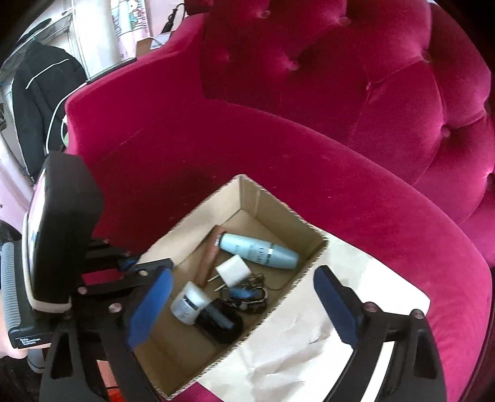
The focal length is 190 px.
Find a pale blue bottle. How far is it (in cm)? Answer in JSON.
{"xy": [260, 251], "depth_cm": 19.8}
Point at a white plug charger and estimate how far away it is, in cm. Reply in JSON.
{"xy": [233, 269], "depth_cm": 19.2}
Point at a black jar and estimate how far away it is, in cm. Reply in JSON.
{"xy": [221, 325], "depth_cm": 15.6}
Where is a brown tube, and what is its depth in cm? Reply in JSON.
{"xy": [209, 260], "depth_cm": 20.8}
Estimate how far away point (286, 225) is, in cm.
20.2
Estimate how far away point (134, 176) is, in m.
0.315
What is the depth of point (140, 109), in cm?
38.1
